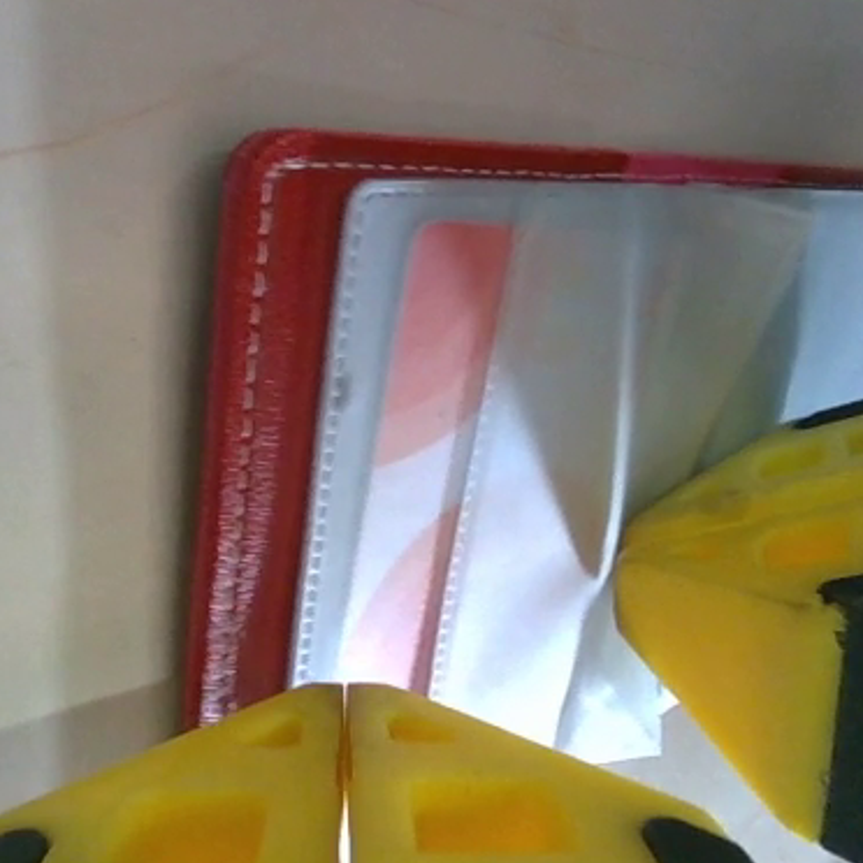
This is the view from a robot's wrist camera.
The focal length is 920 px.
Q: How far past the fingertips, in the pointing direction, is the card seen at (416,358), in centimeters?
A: Around 2.6cm to go.
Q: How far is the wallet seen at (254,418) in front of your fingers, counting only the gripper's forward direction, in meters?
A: Roughly 0.014m ahead of the tips.
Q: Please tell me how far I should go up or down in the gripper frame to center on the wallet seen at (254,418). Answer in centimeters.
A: The gripper should go 2.9cm up.
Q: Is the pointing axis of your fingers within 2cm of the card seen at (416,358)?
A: no
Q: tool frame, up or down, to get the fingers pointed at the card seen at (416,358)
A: Move the gripper up.
